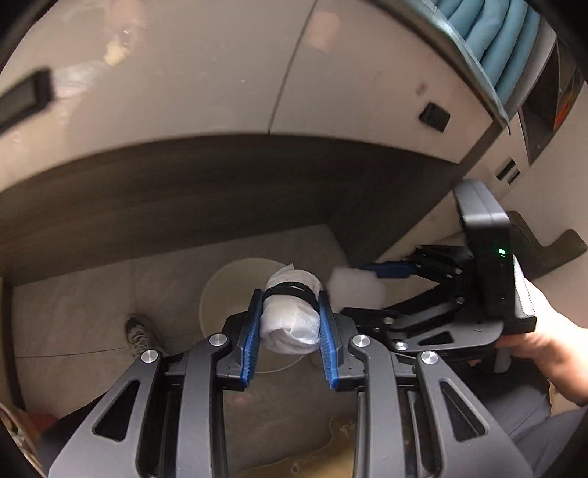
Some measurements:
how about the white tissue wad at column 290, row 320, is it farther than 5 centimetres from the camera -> Yes
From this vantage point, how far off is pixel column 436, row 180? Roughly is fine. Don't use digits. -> Fifty centimetres
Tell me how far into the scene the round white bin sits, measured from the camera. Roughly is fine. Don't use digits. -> Fifty-two centimetres
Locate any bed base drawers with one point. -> column 183, row 74
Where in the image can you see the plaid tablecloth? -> Not in the image
